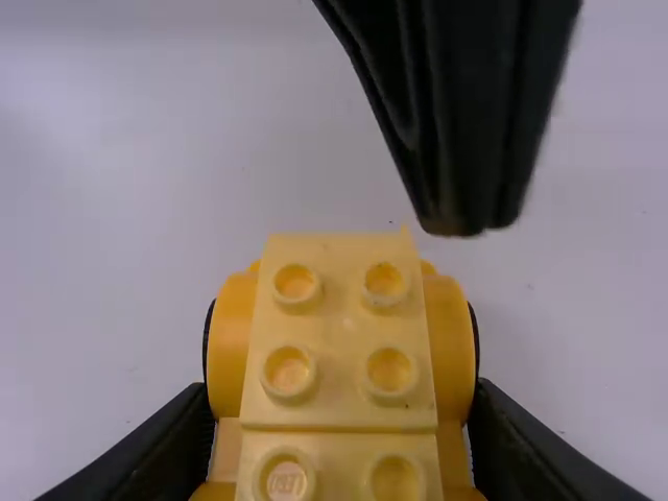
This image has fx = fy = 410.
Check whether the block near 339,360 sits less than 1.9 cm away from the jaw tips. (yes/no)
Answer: no
